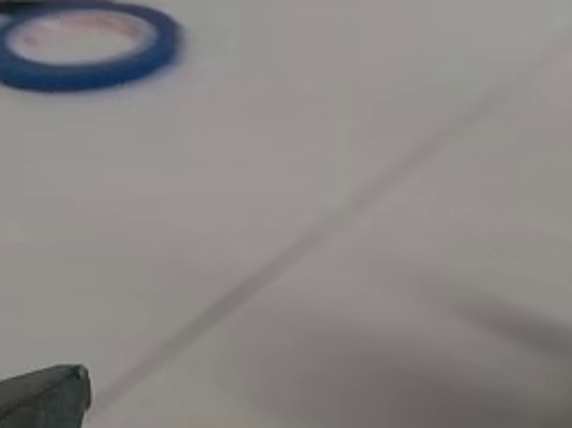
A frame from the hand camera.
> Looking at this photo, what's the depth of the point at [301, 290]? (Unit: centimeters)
Approximately 34 centimeters.
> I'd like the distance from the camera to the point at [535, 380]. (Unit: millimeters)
Approximately 285 millimeters.
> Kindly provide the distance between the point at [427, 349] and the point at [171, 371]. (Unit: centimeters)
Approximately 9 centimeters.
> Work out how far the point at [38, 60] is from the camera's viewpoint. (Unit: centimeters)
Approximately 53 centimeters.
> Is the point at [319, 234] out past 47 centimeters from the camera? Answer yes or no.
No.
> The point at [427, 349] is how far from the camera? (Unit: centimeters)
Approximately 31 centimeters.
